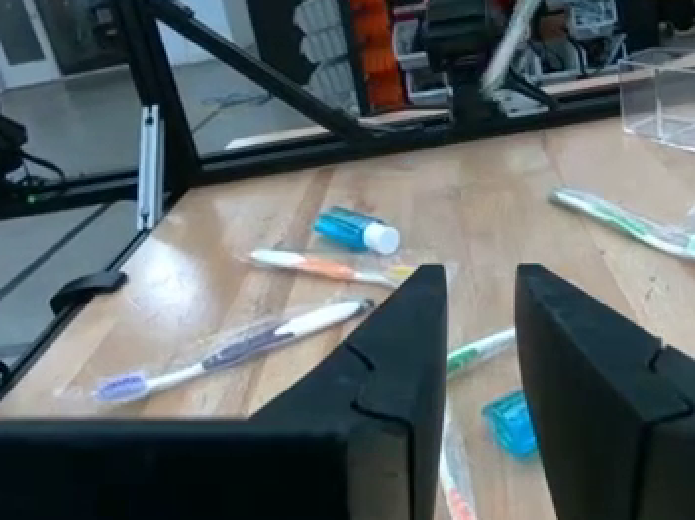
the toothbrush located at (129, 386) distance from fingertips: 36.4 cm
